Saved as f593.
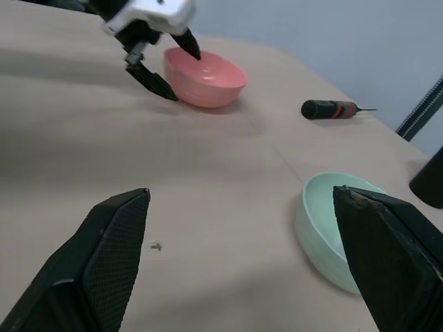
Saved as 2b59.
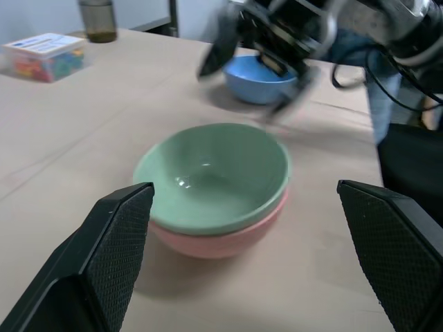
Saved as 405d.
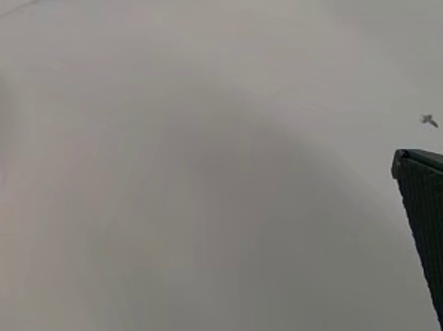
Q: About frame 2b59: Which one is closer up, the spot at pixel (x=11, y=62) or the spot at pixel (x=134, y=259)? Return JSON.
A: {"answer": "spot at pixel (x=134, y=259)"}
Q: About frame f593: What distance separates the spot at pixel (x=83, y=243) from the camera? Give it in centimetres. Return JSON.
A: {"answer_cm": 6.2}
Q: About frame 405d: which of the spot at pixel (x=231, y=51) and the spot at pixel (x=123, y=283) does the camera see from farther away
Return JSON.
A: {"answer": "spot at pixel (x=231, y=51)"}
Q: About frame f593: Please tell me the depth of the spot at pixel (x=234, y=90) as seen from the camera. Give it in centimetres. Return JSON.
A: {"answer_cm": 40.8}
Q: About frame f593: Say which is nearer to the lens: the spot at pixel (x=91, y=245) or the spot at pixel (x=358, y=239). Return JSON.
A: {"answer": "spot at pixel (x=91, y=245)"}
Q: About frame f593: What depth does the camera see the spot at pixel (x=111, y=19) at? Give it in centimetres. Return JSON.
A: {"answer_cm": 29.3}
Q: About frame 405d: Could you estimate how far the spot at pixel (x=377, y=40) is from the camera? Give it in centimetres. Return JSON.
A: {"answer_cm": 34.2}
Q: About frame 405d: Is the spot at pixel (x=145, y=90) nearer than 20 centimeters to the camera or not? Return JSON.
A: {"answer": false}
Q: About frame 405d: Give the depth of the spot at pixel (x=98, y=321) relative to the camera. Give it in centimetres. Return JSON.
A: {"answer_cm": 21.3}
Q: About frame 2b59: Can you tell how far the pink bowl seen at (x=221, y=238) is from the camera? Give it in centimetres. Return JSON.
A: {"answer_cm": 18.5}
